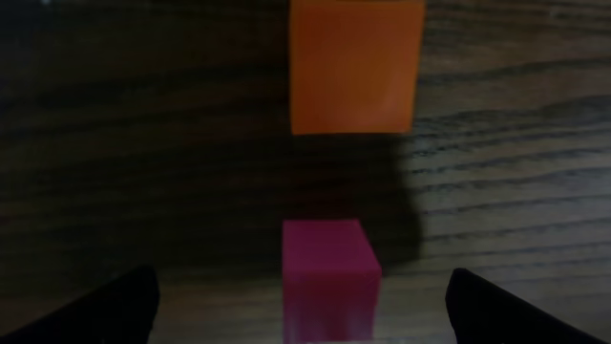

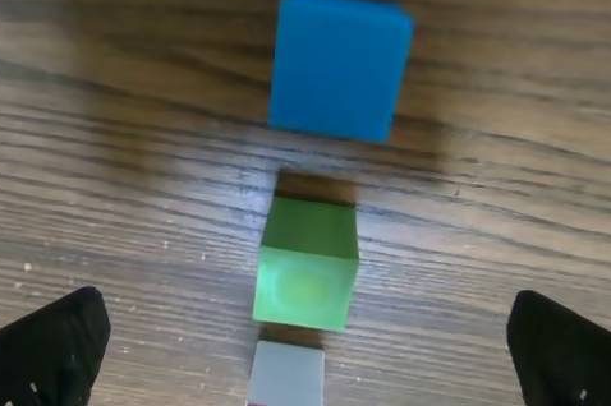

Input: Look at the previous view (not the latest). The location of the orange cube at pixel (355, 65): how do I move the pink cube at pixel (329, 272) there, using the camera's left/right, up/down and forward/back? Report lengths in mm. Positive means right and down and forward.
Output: (4, -46, -17)
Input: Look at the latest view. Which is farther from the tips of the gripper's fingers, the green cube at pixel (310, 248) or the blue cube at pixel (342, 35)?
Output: blue cube
